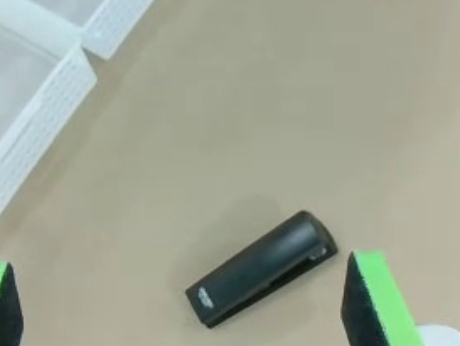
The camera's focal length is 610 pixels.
the stapler len ... 11.6 centimeters
